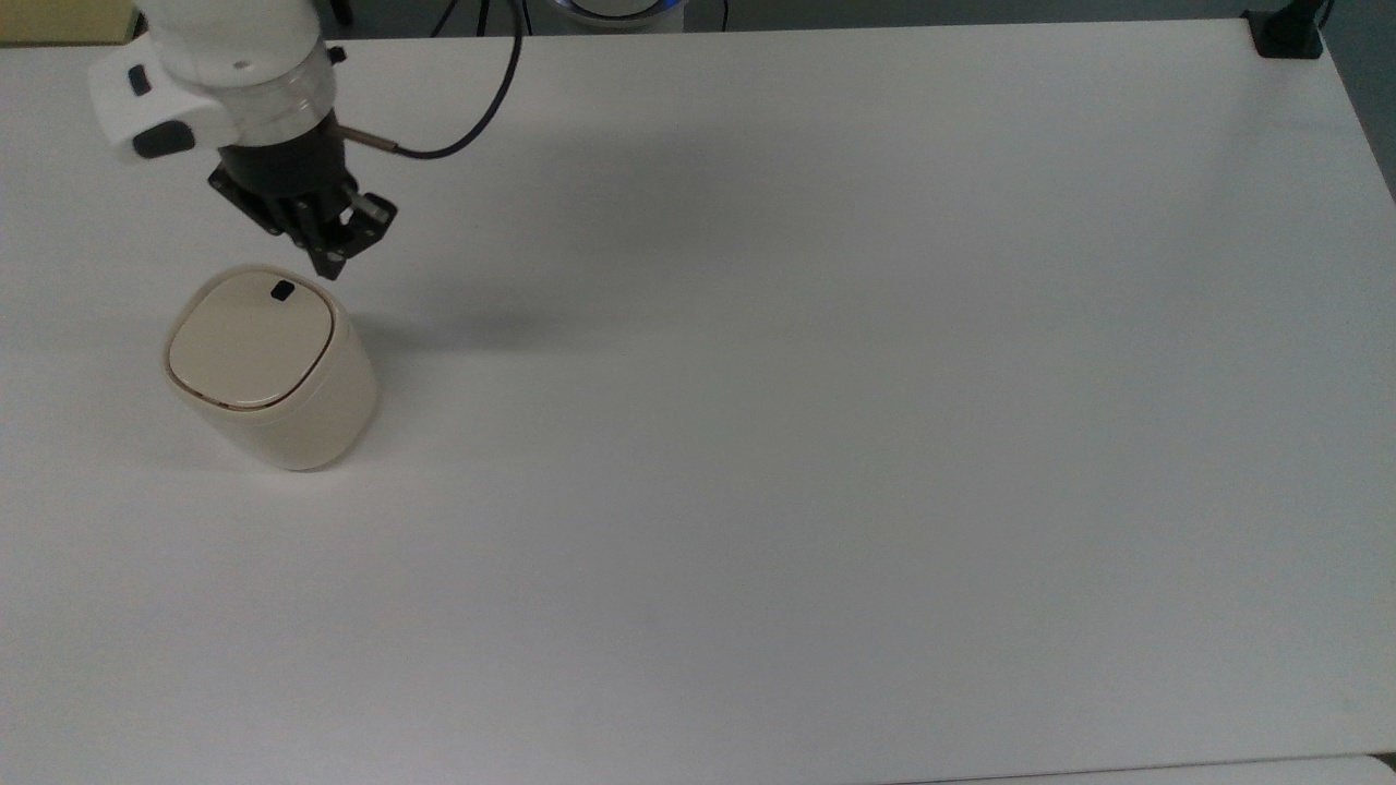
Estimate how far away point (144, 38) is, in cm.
54.4
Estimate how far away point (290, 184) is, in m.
0.602
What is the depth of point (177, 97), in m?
0.525
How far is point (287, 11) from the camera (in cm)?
50.9
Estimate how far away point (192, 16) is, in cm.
47.6
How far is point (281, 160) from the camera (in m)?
0.583
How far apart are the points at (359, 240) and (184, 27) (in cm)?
20.2
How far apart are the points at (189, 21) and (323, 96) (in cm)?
9.3
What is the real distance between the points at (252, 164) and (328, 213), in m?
0.075
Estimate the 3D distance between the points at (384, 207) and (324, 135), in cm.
7.4
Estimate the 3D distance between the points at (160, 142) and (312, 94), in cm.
8.5
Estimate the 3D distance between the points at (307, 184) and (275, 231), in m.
0.104
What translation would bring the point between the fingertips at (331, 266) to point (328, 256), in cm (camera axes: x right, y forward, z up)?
0.8, -2.6, 0.4
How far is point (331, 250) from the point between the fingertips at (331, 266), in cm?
4.0
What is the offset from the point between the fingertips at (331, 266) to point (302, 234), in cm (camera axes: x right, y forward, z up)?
-0.1, -5.2, 1.6
